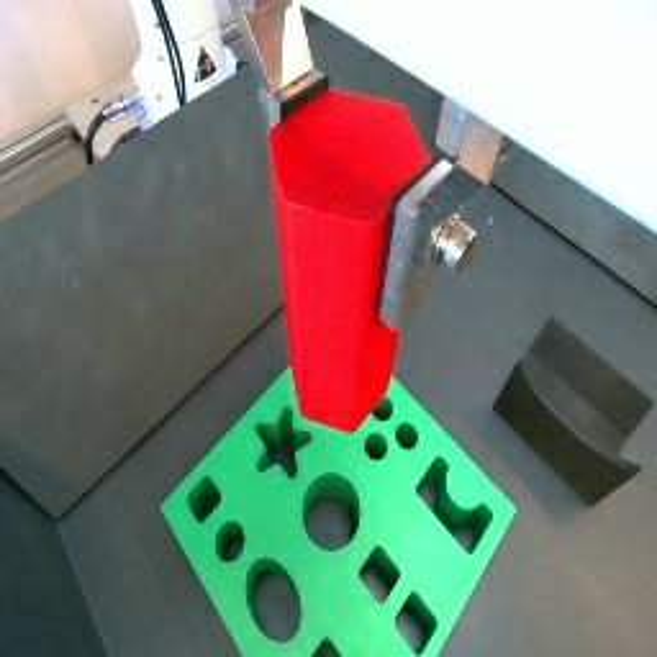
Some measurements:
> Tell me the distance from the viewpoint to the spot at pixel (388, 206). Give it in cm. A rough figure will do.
about 11 cm
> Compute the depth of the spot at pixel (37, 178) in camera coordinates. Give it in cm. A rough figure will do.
about 68 cm
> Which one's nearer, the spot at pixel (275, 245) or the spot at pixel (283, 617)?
the spot at pixel (283, 617)
